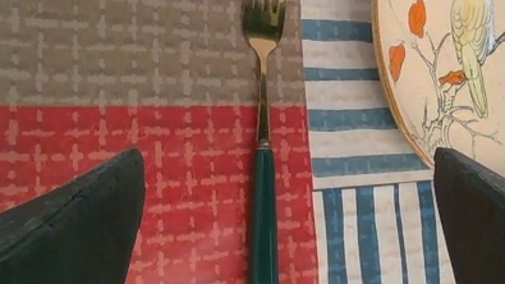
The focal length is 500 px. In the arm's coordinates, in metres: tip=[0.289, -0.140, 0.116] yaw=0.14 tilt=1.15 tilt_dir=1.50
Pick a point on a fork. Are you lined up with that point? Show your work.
Fork: pixel (264, 4)
Going straight down, the gripper lands at: (201, 185)
Gap right in the picture ≈ 0.029 m
Gap up in the picture ≈ 0.097 m
Picture right, in the arm's axes = (cos(yaw), sin(yaw)) = (cos(0.14), sin(0.14)) = (0.990, 0.140)
Picture up, in the arm's axes = (-sin(yaw), cos(yaw)) = (-0.140, 0.990)
Move = gap right × picture right + gap up × picture up = 0.029 × (0.990, 0.140) + 0.097 × (-0.140, 0.990) = (0.015, 0.100) m
Goal = tip + move = (0.289, -0.140) + (0.015, 0.100) = (0.304, -0.040) m
Length of the move = √(0.015² + 0.100²) = 0.101 m
Lined up (within 0.02 m)? 0.101 ≥ 0.02, so no
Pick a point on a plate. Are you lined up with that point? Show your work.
Plate: pixel (494, 65)
Going straight down, the gripper lands at: (201, 185)
Gap right in the picture ≈ 0.189 m
Gap up in the picture ≈ 0.079 m
Picture right, in the arm's axes = (cos(yaw), sin(yaw)) = (cos(0.14), sin(0.14)) = (0.990, 0.140)
Picture up, in the arm's axes = (-sin(yaw), cos(yaw)) = (-0.140, 0.990)
Move = gap right × picture right + gap up × picture up = 0.189 × (0.990, 0.140) + 0.079 × (-0.140, 0.990) = (0.176, 0.105) m
Goal = tip + move = (0.289, -0.140) + (0.176, 0.105) = (0.465, -0.035) m
Length of the move = √(0.176² + 0.105²) = 0.205 m
Lined up (within 0.02 m)? 0.205 ≥ 0.02, so no
